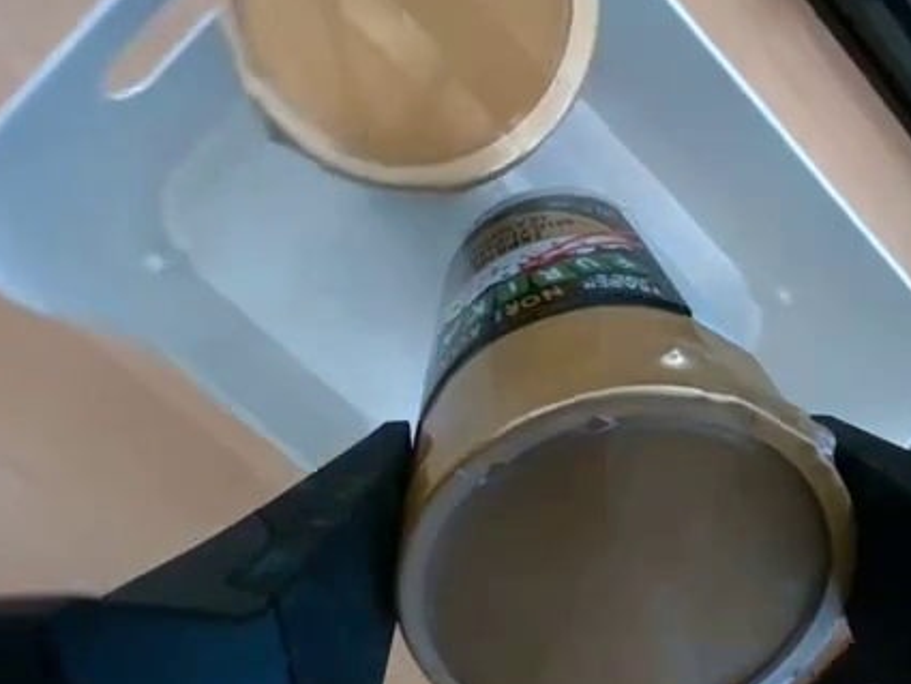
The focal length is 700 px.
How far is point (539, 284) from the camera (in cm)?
11.0
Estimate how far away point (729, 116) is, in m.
0.175
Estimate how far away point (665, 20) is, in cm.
15.8
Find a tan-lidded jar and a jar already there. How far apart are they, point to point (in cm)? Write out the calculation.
Tan-lidded jar: pixel (603, 472), depth: about 8.4 cm
Jar already there: pixel (410, 65), depth: about 11.0 cm
Gap across the image: about 6.6 cm
Depth gap = 11.0 - 8.4 = 2.6 cm
Distance = sqrt(gap across the image^2 + depth gap^2) = sqrt(6.6^2 + 2.6^2) = 7.1 cm
